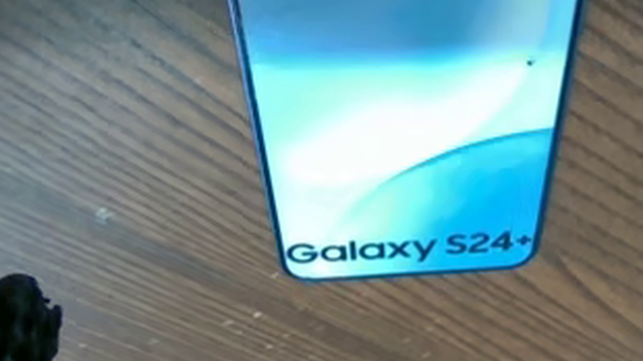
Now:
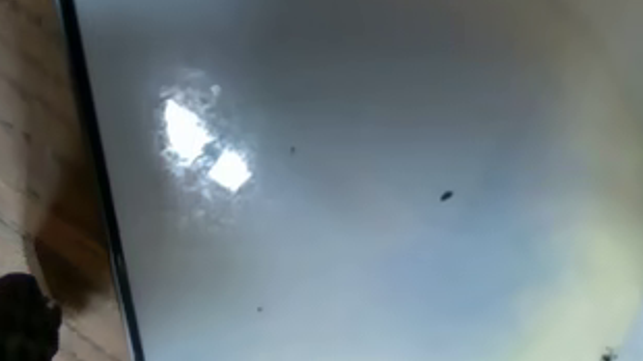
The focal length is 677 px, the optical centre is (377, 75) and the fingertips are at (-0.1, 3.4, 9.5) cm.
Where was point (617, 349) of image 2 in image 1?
[535, 56]
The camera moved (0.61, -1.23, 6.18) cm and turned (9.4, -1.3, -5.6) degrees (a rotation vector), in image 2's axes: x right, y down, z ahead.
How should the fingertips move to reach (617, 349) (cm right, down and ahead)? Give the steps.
Match in image 1: (535, 56)
Lens distortion: small
Corrected for the turn = (535, 56) rotated by (-9.4, 1.3, 5.6) degrees = (549, 184)
Parallax in y = 184 - 349 = -165 px
Pixels from centre = 184 - 75 = 109 px
Depth = (focal length · move down - pixels from centre · move ahead) / parallax = (677 · (-1.23) - 109 · 6.18) / (-165) = (-832.71 - 673.62) / (-165) = -1506.33 / (-165) = 9.1 cm
Right of the camera = (x - centre x) · depth / focal length = (617 - 377) · 9.1 / 677 = 3.2 cm
Down from the camera = (y - centre y) · depth / focal length = (349 - 75) · 9.1 / 677 = 3.7 cm
Offset = (right, down, depth) - fingertips = (3.2, 3.7, 9.1) - (-0.1, 3.4, 9.5) = (3.3, 0.3, -0.4) cm
Would the fingertips close on that exact spot? maybe
